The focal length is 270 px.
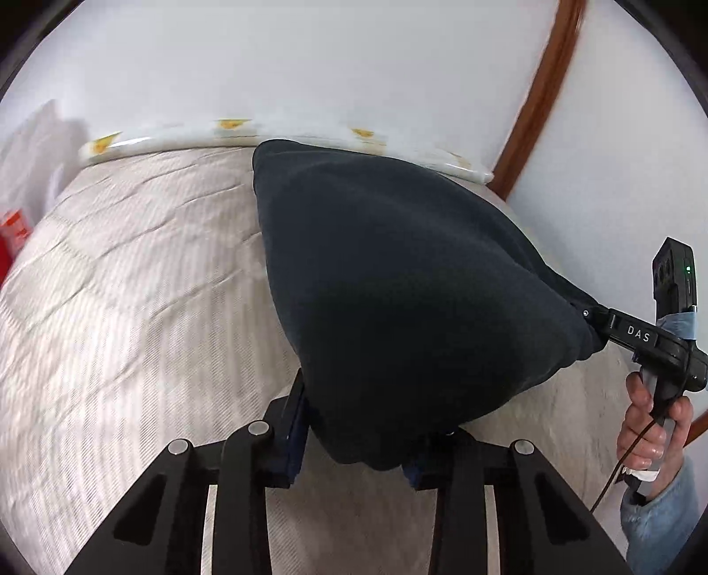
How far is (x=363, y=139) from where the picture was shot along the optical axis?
437mm

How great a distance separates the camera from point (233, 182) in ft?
0.95

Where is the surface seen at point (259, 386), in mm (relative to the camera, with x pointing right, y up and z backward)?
(-54, -47, -144)

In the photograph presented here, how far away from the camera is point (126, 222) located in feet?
0.66

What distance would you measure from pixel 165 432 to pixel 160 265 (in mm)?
137

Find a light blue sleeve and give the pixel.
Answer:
[664, 518]

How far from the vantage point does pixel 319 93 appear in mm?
378

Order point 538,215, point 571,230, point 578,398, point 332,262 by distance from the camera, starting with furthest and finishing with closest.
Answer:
point 538,215, point 571,230, point 578,398, point 332,262

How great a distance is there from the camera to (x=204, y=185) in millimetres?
272

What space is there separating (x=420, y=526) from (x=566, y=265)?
66.5 centimetres

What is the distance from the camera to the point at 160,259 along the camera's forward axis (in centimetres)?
18.4

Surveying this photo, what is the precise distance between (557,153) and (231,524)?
79.7 centimetres

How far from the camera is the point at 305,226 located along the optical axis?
12.3 cm

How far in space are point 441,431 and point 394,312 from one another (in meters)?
0.04

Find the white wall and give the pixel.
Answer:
(310,58)

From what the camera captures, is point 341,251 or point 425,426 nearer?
point 425,426

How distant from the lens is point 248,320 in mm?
172

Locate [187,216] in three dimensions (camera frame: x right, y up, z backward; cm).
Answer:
(-16.8, 8.9, -22.8)

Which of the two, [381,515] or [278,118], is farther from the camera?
[278,118]
